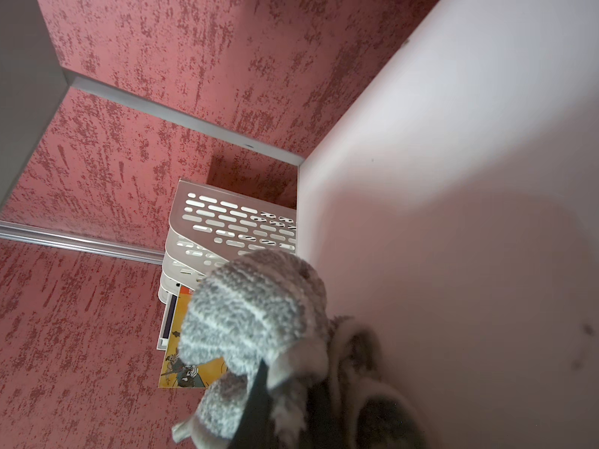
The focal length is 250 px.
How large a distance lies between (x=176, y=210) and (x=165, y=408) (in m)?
0.57

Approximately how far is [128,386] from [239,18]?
2.529ft

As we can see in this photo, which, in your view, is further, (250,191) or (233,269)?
(250,191)

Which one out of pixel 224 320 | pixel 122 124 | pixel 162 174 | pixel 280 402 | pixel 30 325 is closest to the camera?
pixel 280 402

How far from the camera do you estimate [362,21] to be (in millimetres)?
260

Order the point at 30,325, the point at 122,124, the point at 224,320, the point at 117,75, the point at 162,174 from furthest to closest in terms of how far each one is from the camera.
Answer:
1. the point at 30,325
2. the point at 162,174
3. the point at 122,124
4. the point at 117,75
5. the point at 224,320

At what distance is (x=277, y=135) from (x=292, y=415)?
14.38 inches

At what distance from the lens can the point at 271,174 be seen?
46.1 cm

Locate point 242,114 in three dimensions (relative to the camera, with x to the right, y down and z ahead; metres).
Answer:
(-0.081, -0.144, 0.347)

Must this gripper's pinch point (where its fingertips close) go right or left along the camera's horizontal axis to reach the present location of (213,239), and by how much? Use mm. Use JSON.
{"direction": "left", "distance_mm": 115}

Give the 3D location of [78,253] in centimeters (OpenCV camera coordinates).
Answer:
(-61.3, 7.6, 65.9)

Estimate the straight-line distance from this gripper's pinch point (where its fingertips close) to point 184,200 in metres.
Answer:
0.31

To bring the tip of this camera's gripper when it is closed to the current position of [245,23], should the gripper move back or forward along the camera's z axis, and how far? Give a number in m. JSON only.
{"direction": "forward", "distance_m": 0.159}

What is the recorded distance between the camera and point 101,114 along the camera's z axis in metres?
0.34

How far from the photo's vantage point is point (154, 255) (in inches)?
28.83

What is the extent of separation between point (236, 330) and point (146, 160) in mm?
434

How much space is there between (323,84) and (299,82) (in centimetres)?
3.1

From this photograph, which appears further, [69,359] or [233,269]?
[69,359]

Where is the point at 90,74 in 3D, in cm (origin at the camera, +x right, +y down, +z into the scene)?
(-25.6, -17.0, 28.7)

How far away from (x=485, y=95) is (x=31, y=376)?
87.6 centimetres

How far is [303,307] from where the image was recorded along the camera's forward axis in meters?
0.08

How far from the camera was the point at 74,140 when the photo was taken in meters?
0.37

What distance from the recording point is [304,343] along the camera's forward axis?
72mm

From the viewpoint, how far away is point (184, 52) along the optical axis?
27.5cm

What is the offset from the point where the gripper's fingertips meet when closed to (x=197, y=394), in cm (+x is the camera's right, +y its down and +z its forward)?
(-27.2, 38.1, 58.0)

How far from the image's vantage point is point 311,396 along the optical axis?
0.07 metres

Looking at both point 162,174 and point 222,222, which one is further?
point 162,174
